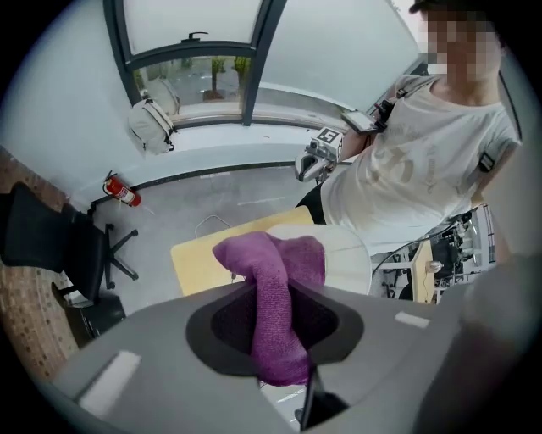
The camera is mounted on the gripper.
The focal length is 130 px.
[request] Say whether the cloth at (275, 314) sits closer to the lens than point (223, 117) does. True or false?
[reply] true
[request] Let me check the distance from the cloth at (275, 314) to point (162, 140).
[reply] 120.5 cm
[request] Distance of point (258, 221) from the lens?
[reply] 52.0 cm
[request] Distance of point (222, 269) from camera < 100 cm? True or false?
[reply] true
